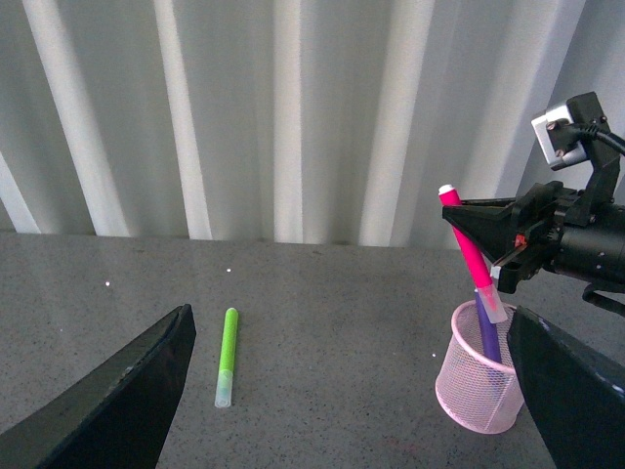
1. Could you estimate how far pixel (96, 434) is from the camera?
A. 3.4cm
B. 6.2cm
B.
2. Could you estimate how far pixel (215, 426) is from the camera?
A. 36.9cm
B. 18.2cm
A.
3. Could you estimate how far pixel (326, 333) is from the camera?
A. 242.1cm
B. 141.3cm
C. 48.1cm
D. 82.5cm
C.
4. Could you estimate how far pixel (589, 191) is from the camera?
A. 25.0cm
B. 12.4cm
A.
